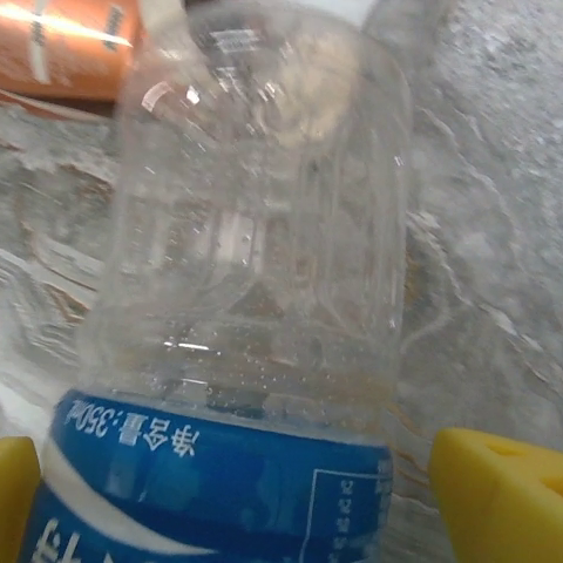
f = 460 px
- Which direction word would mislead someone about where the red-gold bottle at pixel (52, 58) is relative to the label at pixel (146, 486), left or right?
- Right
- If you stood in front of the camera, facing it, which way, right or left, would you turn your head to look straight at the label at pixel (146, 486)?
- Right
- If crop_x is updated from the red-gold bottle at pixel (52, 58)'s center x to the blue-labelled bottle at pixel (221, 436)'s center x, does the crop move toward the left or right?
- Right
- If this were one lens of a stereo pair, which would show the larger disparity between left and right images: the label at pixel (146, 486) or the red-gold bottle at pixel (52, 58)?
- The label
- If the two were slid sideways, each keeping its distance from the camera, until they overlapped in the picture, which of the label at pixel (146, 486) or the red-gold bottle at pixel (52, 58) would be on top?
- The label
